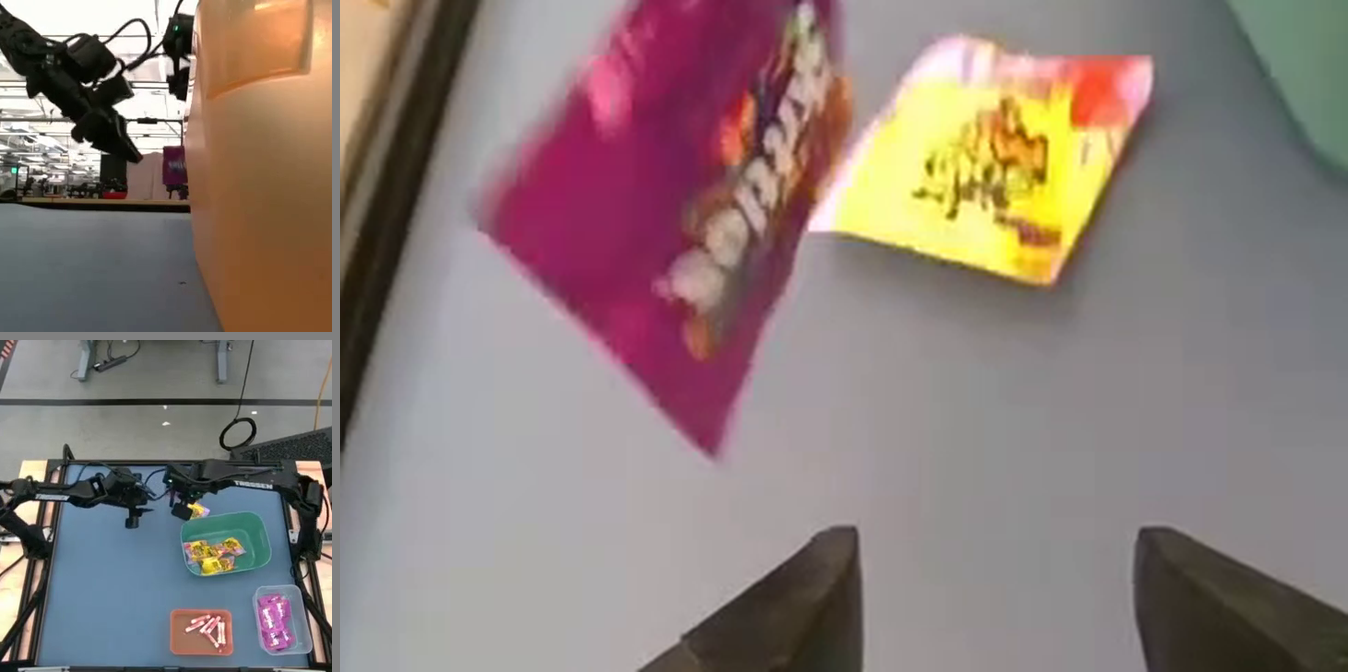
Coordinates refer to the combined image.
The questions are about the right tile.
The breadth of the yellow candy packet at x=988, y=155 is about 3.0 inches.
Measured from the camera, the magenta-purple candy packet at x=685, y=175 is 5.5 inches away.
